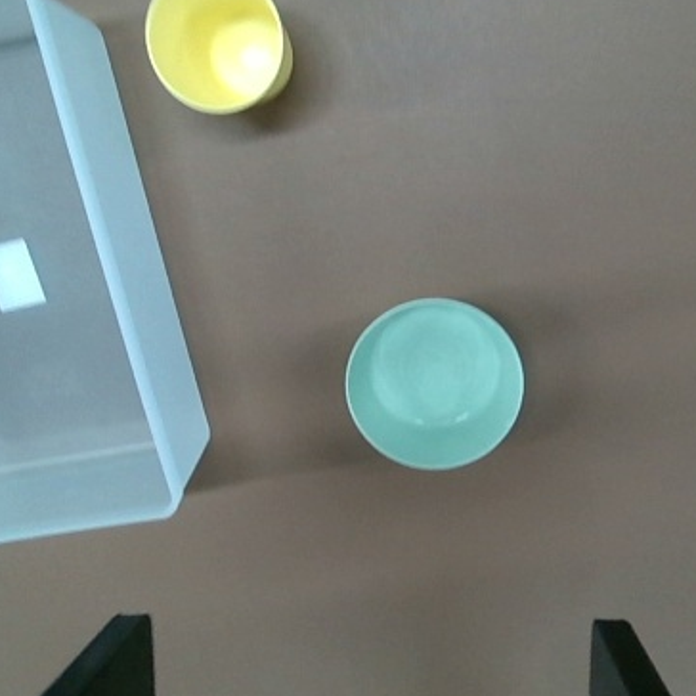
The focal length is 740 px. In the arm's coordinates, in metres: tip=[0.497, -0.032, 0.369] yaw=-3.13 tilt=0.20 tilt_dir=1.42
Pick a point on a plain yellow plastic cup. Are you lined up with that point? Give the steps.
Plain yellow plastic cup: at (218, 37)
Going straight down, the gripper lands at: (425, 286)
Error right in the image ≈ -0.130 m
Error up in the image ≈ 0.169 m
Image right, in the arm's axes = (cos(yaw), sin(yaw)) = (cos(-3.13), sin(-3.13)) = (-1.000, -0.012)
Image up, in the arm's axes = (-sin(yaw), cos(yaw)) = (0.012, -1.000)
Move = error right × image right + error up × image up = -0.130 × (-1.000, -0.012) + 0.169 × (0.012, -1.000) = (0.132, -0.167) m
Goal = tip + move = (0.497, -0.032) + (0.132, -0.167) = (0.629, -0.199) m
Distance to move = √(0.132² + (-0.167)²) = 0.213 m
Lined up (within 0.02 m)? 0.213 ≥ 0.02, so no
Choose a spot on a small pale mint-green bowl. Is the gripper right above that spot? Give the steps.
Small pale mint-green bowl: at (433, 383)
Going straight down, the gripper lands at: (425, 286)
Error right in the image ≈ 0.005 m
Error up in the image ≈ -0.072 m
Image right, in the arm's axes = (cos(yaw), sin(yaw)) = (cos(-3.13), sin(-3.13)) = (-1.000, -0.012)
Image up, in the arm's axes = (-sin(yaw), cos(yaw)) = (0.012, -1.000)
Move = error right × image right + error up × image up = 0.005 × (-1.000, -0.012) + (-0.072) × (0.012, -1.000) = (-0.006, 0.072) m
Goal = tip + move = (0.497, -0.032) + (-0.006, 0.072) = (0.491, 0.040) m
Distance to move = √((-0.006)² + 0.072²) = 0.072 m
Lined up (within 0.02 m)? 0.072 ≥ 0.02, so no
